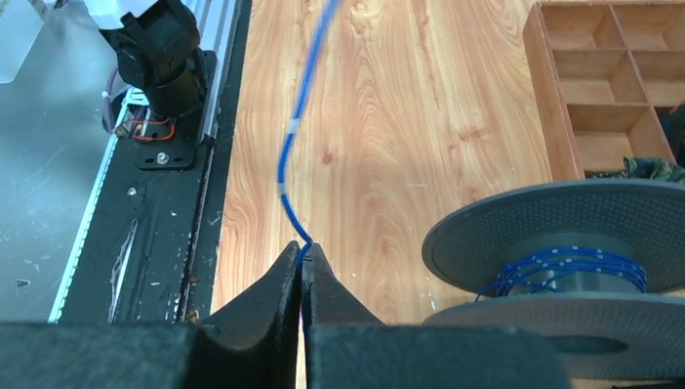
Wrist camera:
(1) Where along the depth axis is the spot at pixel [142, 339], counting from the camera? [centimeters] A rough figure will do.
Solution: ~3 centimeters.
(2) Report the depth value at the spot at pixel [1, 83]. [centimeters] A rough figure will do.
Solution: ~58 centimeters.
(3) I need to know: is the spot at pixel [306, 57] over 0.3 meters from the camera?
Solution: Yes.
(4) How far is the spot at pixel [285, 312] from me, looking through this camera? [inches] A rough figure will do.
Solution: ~3 inches.
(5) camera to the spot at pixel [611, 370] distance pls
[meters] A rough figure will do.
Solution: ~0.31 meters.
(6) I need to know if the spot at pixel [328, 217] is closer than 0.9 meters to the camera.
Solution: Yes.
